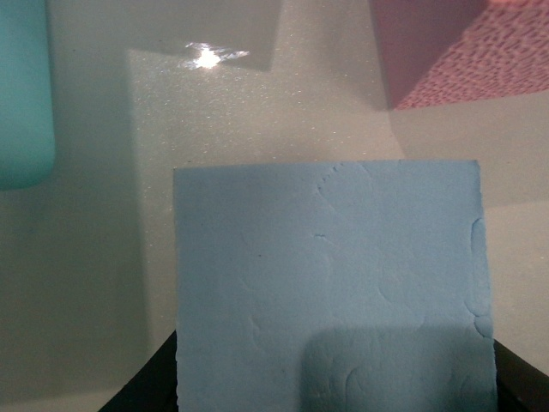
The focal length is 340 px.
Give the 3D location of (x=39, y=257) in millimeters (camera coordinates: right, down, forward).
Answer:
(-91, 18, 131)

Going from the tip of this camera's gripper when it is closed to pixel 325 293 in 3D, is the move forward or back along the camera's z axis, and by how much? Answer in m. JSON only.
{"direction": "back", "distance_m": 0.035}

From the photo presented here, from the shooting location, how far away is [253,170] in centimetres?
6.9

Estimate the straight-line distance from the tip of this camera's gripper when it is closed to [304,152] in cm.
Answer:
5.6

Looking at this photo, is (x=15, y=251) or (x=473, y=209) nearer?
(x=473, y=209)

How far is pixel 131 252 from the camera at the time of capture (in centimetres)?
13.2

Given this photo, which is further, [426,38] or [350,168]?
[426,38]

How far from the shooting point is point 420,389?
65mm

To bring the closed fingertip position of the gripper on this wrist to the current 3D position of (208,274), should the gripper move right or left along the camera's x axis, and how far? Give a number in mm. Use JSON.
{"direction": "left", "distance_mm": 22}

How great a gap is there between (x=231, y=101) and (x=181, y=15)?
43 millimetres

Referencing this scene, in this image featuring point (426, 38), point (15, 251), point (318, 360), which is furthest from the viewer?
point (15, 251)

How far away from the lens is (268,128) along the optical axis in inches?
5.38

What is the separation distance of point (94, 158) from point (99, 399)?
9.2 centimetres

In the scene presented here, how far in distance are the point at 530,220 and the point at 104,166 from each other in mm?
170

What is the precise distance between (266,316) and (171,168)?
8.7cm

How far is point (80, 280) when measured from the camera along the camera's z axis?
0.13 m

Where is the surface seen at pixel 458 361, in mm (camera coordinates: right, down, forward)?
(35, 29, 65)

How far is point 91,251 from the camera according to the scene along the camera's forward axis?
13.1cm

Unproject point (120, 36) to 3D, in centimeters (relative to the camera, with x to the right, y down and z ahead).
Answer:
(-6.3, -7.2, 14.0)

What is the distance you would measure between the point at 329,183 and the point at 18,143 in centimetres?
9.4

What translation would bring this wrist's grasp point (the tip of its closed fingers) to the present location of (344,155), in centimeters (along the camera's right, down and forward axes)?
(1.9, -4.3, 3.4)

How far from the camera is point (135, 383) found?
0.211 feet

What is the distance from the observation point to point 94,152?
0.443ft

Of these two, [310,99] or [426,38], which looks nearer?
[426,38]

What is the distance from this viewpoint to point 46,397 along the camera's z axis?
12.6 cm

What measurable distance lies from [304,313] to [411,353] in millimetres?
22

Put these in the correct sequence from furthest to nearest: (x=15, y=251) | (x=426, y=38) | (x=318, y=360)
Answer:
(x=15, y=251), (x=426, y=38), (x=318, y=360)
